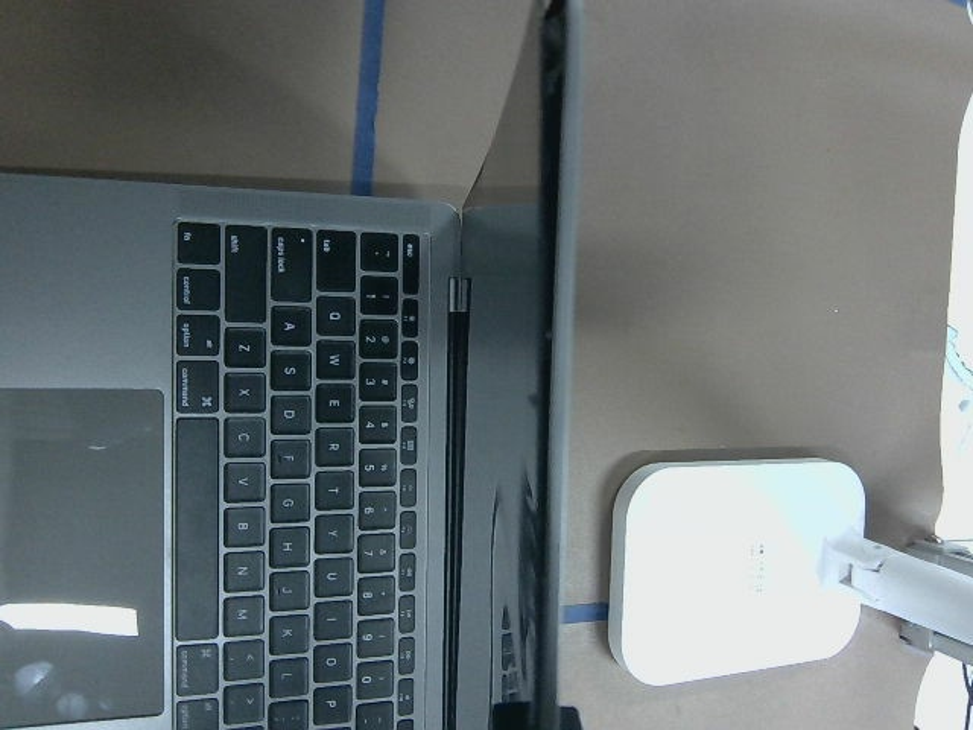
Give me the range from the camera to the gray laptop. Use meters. 0.317 m.
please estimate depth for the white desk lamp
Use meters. 0.392 m.
